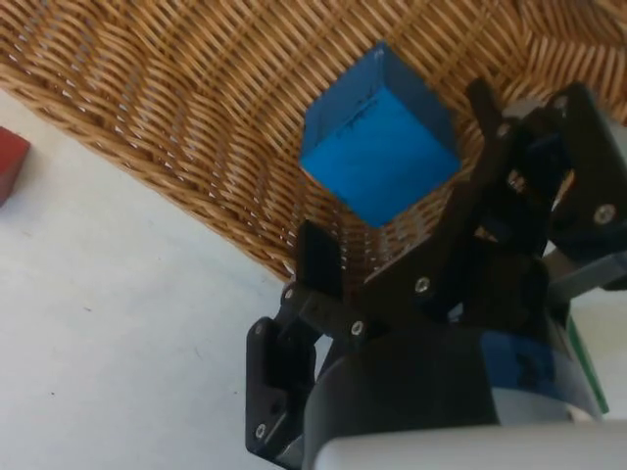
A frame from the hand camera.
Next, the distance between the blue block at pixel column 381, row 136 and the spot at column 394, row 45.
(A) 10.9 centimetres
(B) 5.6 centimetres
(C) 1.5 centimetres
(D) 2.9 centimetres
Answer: B
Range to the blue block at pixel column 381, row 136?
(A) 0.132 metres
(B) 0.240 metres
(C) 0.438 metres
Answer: B
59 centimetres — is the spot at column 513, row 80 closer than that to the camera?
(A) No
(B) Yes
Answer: B
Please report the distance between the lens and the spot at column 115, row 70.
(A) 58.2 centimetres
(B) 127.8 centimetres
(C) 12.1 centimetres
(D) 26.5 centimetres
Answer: D
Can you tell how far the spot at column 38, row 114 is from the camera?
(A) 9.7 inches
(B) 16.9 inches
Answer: A
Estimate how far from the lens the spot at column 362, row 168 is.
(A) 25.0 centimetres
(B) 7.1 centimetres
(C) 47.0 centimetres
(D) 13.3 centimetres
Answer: A
